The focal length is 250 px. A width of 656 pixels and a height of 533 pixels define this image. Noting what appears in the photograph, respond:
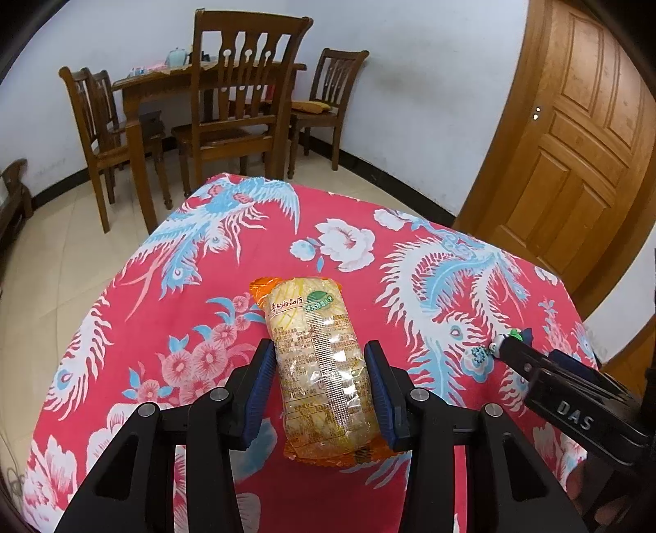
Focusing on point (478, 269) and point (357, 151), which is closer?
point (478, 269)

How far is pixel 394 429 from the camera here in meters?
0.07

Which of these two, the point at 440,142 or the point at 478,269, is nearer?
the point at 478,269

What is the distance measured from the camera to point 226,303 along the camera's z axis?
0.17 metres

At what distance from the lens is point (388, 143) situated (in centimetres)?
142.6

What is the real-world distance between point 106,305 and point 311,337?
0.16 meters

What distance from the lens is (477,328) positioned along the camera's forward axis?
19.1 cm

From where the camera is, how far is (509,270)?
267mm

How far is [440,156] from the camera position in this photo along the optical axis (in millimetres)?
1208

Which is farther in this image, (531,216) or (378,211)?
(531,216)

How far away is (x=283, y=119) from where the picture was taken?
1.03 meters

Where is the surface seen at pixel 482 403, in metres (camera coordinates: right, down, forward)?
(0.117, 0.089, 0.141)

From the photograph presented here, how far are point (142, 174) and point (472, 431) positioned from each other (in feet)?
3.82

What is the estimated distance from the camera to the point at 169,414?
0.218ft

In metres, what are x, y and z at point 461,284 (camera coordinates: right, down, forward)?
(0.139, 0.004, 0.226)

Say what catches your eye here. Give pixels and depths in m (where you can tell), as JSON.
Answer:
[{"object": "small toy", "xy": [511, 335]}, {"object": "desk stand wooden chairs", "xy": [242, 102], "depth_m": 0.713}, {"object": "door", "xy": [574, 135]}, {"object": "snack pack", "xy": [317, 361], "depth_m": 0.106}]

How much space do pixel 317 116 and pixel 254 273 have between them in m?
1.48

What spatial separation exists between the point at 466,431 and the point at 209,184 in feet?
1.05
